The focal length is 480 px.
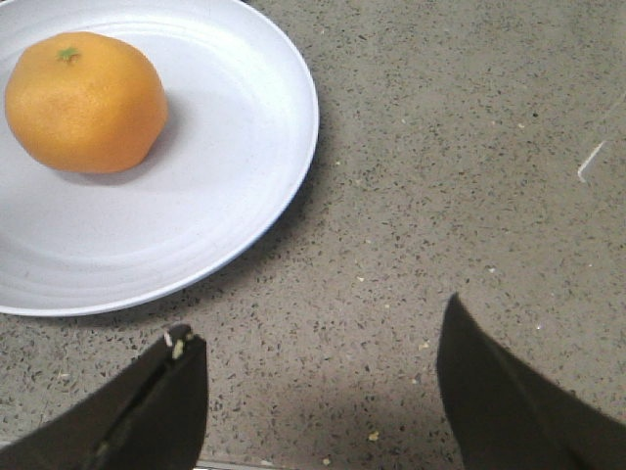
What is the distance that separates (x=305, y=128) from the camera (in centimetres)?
26.1

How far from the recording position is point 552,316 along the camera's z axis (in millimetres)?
239

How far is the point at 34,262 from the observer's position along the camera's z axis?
239 millimetres

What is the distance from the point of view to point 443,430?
21.0 centimetres

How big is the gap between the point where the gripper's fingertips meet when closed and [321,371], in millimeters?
109

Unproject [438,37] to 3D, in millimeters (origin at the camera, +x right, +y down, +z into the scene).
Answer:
(90, -130, 340)

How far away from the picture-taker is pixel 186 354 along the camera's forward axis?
0.100m

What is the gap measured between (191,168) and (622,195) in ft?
0.808

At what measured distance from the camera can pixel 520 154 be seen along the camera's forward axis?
29.0 centimetres

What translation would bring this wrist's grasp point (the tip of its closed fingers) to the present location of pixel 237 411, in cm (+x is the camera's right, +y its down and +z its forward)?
(-3.4, 4.9, 9.3)

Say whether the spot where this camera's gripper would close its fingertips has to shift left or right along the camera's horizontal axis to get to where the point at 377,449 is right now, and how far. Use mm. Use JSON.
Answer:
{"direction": "right", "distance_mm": 25}

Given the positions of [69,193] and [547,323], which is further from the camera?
[69,193]

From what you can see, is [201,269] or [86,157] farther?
[86,157]

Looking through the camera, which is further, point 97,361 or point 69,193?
point 69,193

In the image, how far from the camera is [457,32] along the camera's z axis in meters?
0.344

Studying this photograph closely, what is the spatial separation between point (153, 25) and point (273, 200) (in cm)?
16.1

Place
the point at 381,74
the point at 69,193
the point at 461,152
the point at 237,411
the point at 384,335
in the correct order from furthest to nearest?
the point at 381,74 > the point at 461,152 > the point at 69,193 > the point at 384,335 > the point at 237,411

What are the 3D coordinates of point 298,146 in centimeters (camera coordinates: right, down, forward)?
(-0.6, -4.2, 25.9)

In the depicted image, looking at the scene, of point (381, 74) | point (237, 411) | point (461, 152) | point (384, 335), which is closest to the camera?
point (237, 411)

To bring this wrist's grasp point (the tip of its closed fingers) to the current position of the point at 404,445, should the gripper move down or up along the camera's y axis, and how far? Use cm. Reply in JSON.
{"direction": "down", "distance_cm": 6.2}

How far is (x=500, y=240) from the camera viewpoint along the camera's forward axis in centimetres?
25.9

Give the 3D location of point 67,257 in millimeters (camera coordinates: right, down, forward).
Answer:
(-121, 17, 241)

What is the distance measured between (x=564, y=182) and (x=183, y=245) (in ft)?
0.713

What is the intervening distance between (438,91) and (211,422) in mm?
237

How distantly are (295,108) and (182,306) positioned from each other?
0.126 metres

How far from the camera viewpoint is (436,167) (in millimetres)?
282

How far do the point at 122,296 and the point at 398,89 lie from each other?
0.209m
